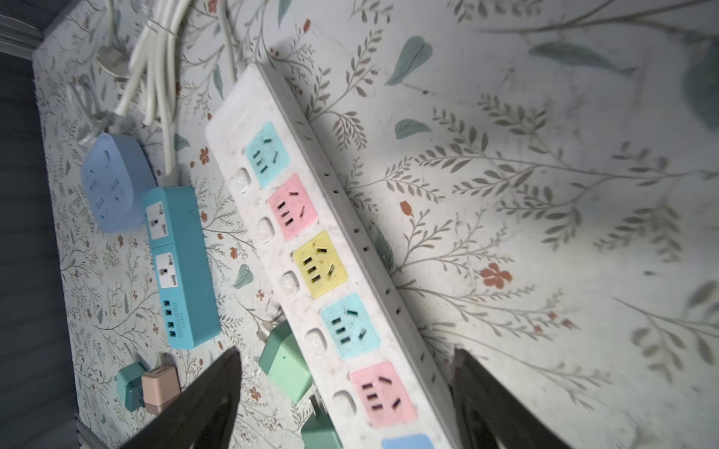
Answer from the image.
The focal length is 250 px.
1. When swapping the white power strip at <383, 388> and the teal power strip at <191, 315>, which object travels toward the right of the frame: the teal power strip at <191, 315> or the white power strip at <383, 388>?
the teal power strip
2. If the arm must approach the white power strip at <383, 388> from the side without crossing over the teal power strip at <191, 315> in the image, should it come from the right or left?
right
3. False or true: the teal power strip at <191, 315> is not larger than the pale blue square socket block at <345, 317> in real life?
false
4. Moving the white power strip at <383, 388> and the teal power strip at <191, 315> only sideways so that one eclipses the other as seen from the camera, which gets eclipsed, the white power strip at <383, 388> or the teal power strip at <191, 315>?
the teal power strip
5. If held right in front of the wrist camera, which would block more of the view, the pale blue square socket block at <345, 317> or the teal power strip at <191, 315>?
the teal power strip
